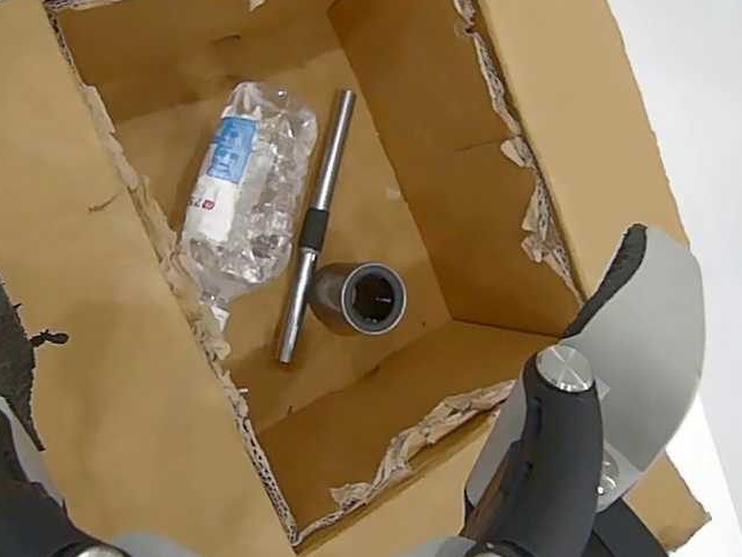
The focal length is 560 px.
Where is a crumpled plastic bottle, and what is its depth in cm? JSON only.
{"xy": [247, 185], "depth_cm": 38.5}
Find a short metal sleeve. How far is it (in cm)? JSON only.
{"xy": [358, 298], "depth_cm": 43.4}
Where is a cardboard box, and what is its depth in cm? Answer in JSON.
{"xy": [408, 14], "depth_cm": 37.9}
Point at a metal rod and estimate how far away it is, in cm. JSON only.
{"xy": [318, 198], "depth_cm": 44.6}
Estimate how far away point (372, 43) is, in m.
0.43
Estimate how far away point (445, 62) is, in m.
0.37
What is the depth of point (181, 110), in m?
0.42
